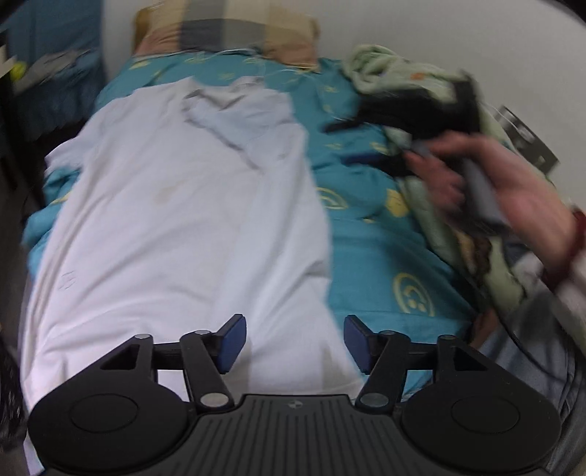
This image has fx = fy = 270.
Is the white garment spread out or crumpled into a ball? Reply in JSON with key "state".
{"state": "spread out"}
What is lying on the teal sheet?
a white garment
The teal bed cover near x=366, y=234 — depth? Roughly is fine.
38 cm
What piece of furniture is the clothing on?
a bed
